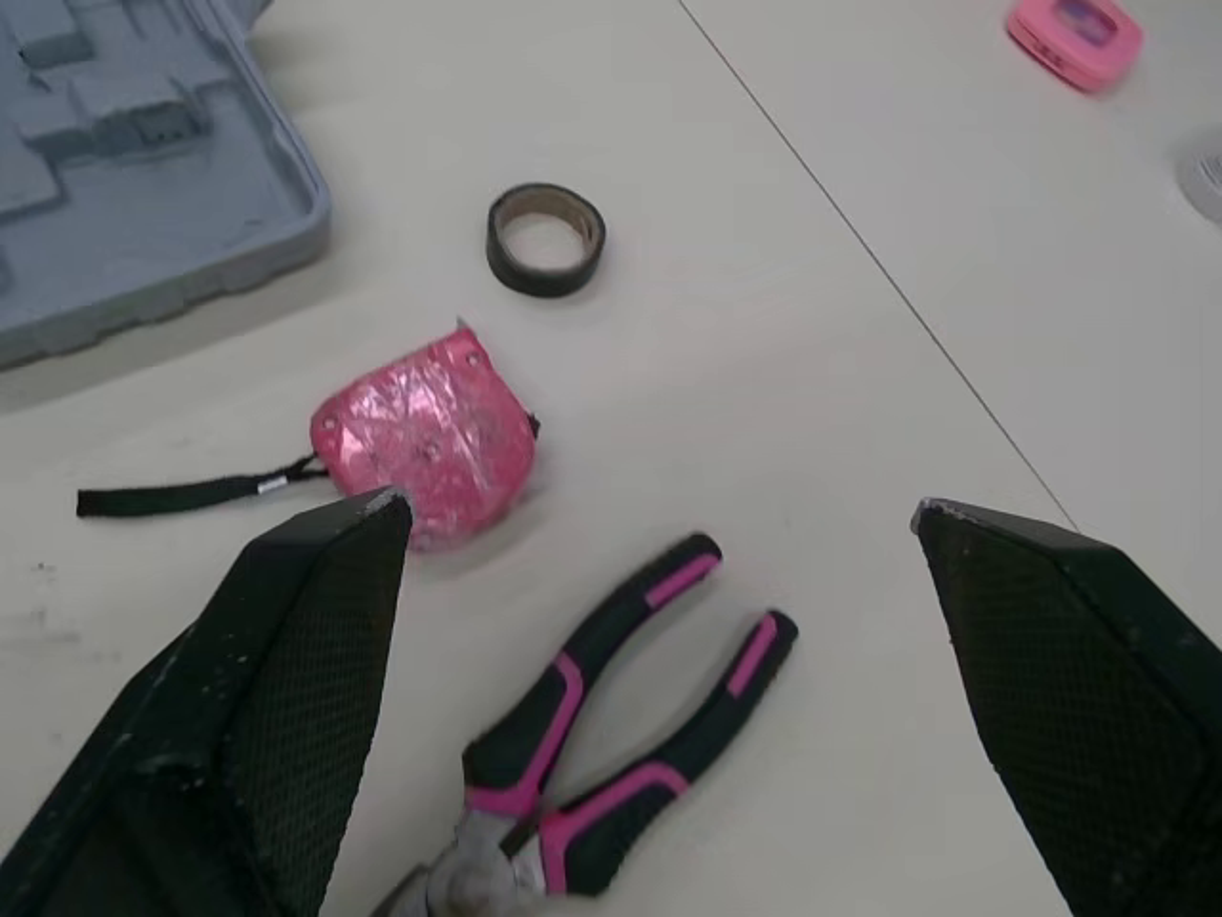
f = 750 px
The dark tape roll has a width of 4cm.
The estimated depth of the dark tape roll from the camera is 27cm.
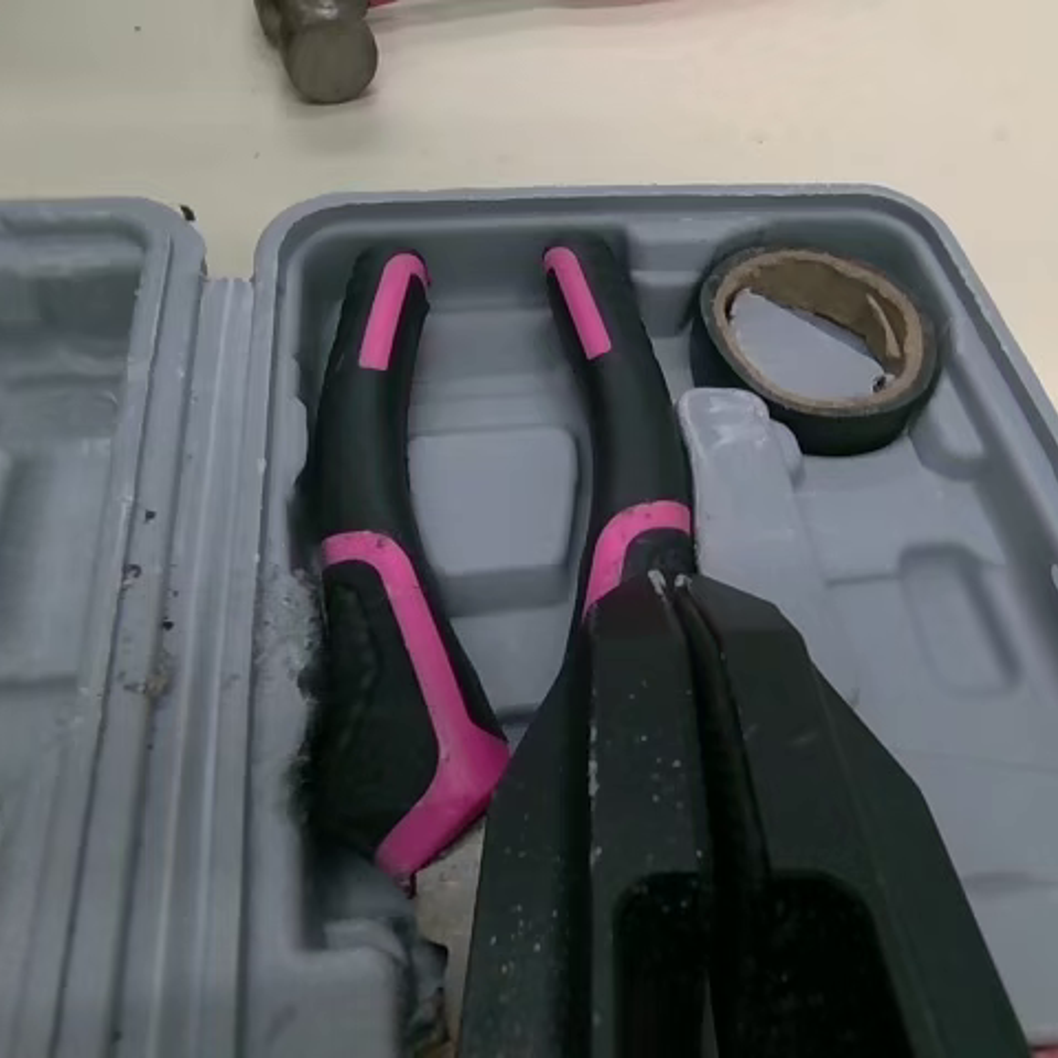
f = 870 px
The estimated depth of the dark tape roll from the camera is 15cm.
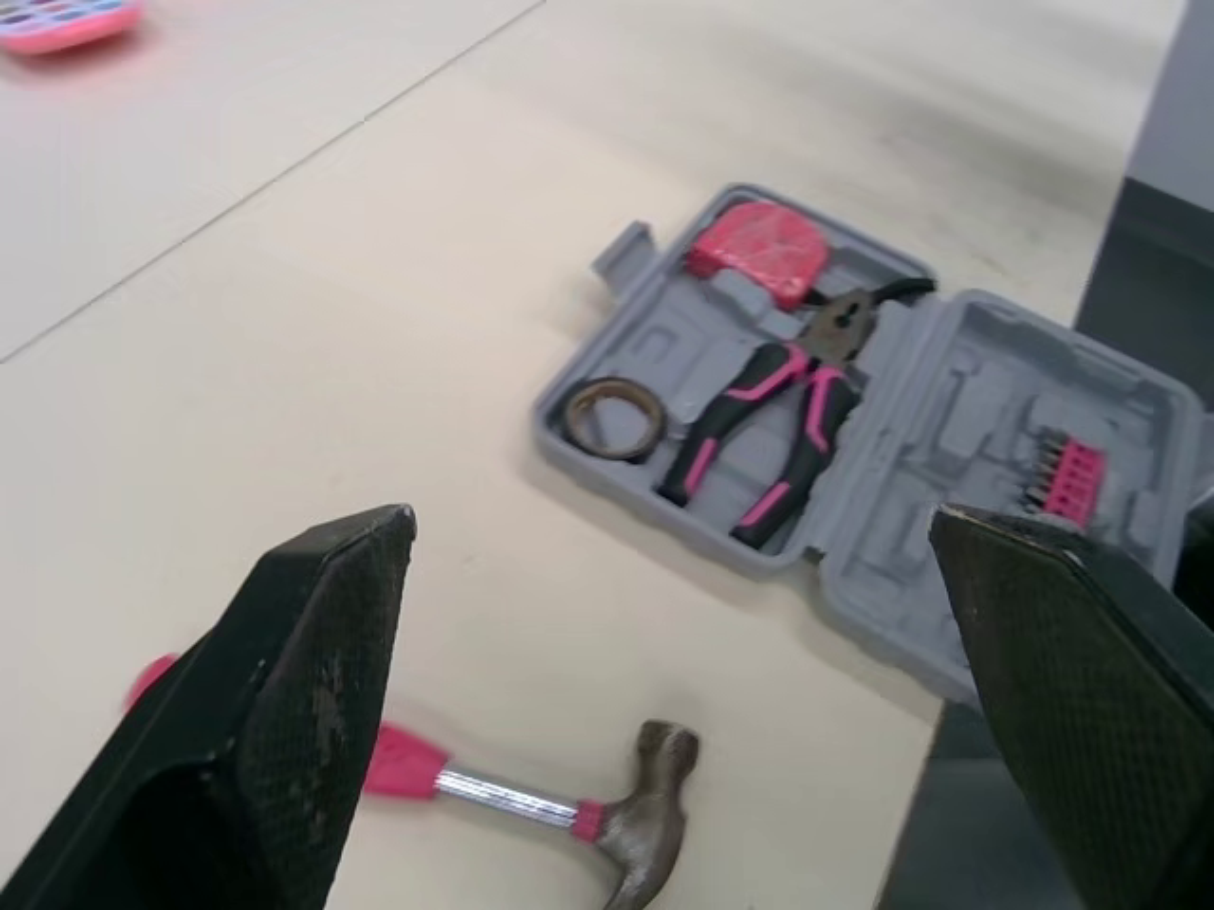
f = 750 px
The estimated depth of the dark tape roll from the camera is 31cm.
